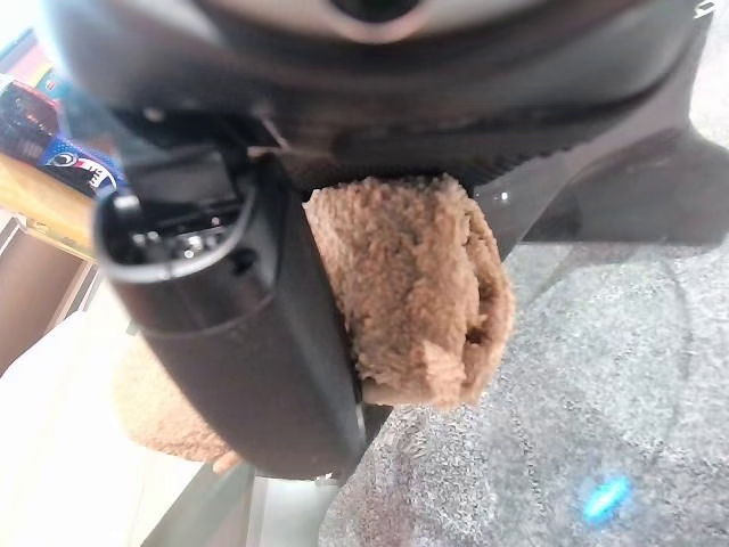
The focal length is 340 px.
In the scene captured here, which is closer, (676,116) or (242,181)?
(242,181)

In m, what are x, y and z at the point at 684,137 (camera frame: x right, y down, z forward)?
(0.151, -0.069, 0.160)

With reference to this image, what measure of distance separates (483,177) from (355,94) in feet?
0.12

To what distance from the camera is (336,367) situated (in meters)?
0.07

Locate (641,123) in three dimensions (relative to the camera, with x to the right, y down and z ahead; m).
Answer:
(0.134, -0.077, 0.165)

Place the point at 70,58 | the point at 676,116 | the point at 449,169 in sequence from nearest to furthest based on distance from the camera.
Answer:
the point at 70,58 < the point at 449,169 < the point at 676,116

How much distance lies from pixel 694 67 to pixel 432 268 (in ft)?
0.67

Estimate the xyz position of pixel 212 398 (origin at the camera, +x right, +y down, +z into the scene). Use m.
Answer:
(-0.028, 0.021, 0.065)

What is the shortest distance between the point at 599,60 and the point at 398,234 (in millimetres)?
38

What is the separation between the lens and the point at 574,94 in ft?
0.16

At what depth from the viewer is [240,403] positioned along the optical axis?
0.07 metres

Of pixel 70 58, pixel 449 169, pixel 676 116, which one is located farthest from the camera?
pixel 676 116

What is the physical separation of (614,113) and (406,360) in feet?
0.18

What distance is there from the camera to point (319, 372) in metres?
0.07

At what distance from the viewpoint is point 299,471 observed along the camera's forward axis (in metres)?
0.09

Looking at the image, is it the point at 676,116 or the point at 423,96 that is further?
the point at 676,116

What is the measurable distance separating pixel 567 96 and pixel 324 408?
6.8cm

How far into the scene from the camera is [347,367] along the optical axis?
0.07 meters

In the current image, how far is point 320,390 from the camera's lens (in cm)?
6.9

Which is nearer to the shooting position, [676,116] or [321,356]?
[321,356]

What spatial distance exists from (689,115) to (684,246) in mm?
62

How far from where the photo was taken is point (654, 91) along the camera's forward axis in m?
0.05

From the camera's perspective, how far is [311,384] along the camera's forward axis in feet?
0.22
